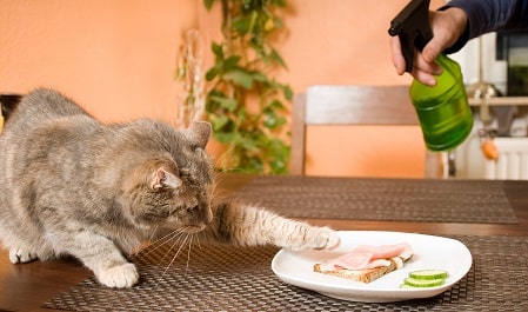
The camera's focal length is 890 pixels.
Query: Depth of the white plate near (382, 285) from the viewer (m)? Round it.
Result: Roughly 1.09 m from the viewpoint.
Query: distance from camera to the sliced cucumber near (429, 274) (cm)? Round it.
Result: Estimated at 106 cm.
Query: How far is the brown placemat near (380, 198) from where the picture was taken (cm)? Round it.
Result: Maybe 161 cm.
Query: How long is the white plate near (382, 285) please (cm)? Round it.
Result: Approximately 25 cm.
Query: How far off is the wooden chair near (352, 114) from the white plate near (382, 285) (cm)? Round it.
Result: They're about 103 cm apart.
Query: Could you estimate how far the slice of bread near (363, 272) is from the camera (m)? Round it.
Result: Close to 1.09 m.
